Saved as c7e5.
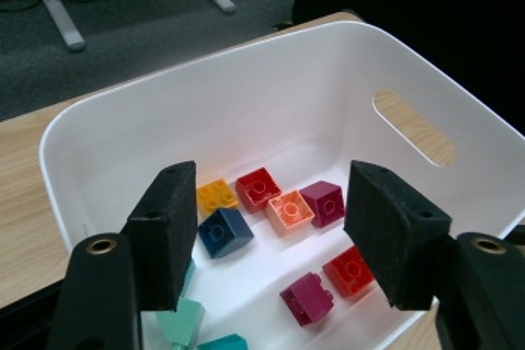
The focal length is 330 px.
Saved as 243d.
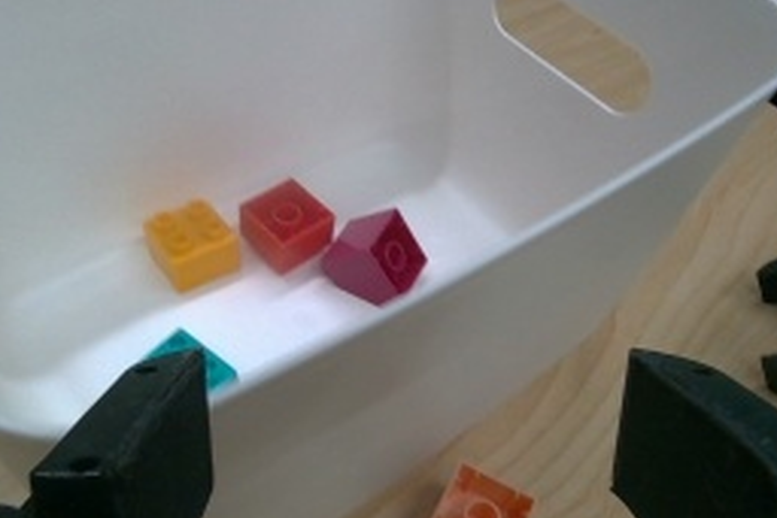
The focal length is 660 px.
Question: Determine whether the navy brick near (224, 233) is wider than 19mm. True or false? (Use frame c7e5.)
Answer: True

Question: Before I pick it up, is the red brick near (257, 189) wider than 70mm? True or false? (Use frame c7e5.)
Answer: False

